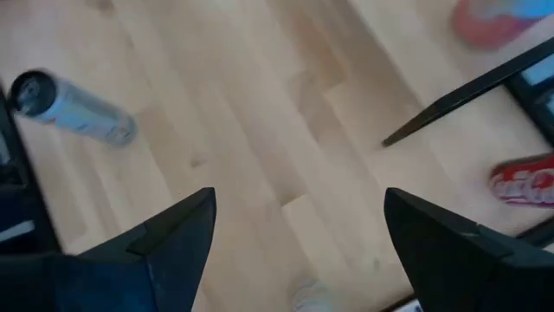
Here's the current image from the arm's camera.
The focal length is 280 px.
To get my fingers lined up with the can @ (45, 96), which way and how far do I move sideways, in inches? Left by 10.4 inches.
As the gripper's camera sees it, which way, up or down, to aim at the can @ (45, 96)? Up.
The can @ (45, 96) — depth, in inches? 12.0 inches.
